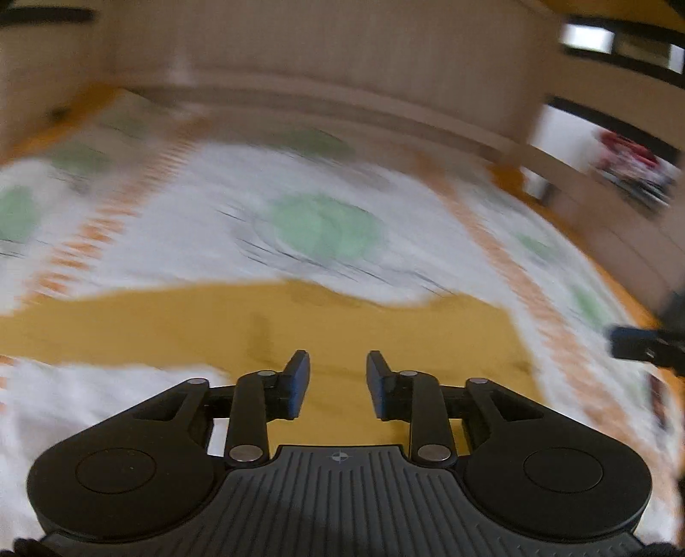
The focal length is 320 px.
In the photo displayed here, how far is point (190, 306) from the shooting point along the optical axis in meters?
0.389

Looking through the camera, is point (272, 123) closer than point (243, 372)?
No

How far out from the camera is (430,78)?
114.5cm

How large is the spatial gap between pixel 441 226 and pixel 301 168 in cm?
43.5

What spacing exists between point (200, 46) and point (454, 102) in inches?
44.92

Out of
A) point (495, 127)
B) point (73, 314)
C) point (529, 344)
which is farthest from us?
point (495, 127)

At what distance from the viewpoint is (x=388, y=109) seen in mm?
1195

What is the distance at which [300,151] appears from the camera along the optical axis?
98.7 centimetres

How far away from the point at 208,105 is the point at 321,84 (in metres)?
0.473

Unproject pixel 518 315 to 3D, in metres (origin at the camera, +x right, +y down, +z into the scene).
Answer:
(0.337, 0.054, 0.527)

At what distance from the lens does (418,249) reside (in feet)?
2.103

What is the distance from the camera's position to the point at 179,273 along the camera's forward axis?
1.454 feet

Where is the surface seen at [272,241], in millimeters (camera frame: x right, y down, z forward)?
(-123, -85, 582)

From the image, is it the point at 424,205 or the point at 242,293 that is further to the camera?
the point at 424,205

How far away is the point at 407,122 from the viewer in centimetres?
125.9

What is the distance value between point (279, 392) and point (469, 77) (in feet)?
5.155

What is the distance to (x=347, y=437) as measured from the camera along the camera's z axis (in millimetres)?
292

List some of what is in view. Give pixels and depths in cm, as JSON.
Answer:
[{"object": "mustard-yellow small garment", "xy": [274, 330], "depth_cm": 39.2}]
